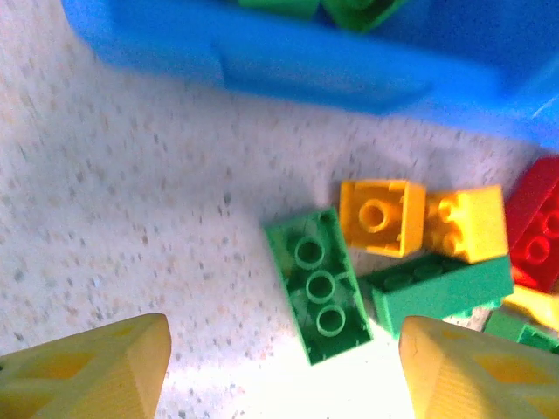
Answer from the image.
Tell me how far into the scene the spot at (513, 256) sits, measured from the camera. 0.169 m or so.
What distance is the upside-down green brick near (319, 286) from the camera at? 0.150 m or so.
Between the spot at (137, 14) and the spot at (321, 383), which is further from where the shot was taken? Probably the spot at (321, 383).
Between the spot at (38, 72) and the upside-down green brick near (319, 286), what's the distance? 0.151 m
How far apart are the spot at (199, 372) and the spot at (137, 14) in real space, point to point? It comes to 0.148 m.
